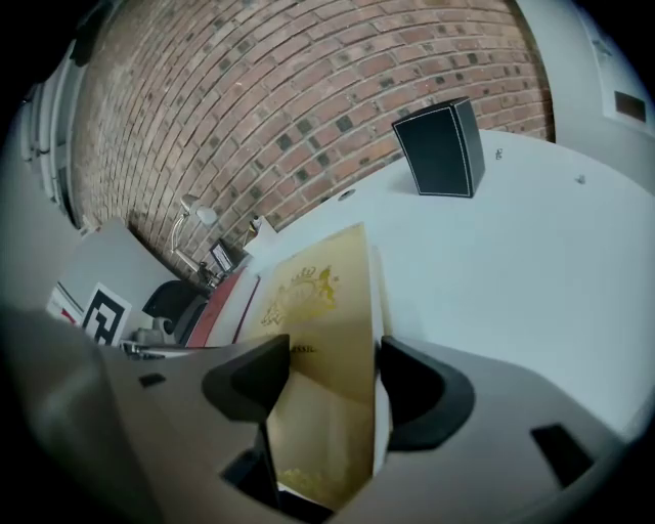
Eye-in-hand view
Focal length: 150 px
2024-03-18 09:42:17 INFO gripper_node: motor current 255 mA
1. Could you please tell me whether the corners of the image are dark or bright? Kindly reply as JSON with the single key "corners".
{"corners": "dark"}
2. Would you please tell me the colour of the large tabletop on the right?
The tabletop is white.
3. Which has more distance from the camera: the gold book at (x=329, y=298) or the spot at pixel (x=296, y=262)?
the spot at pixel (x=296, y=262)
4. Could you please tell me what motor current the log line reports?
The log line reports a motor current of 255 mA.
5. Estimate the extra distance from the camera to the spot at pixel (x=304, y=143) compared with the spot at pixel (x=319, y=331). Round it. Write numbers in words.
twelve inches
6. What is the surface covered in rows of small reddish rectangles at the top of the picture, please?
A brick wall
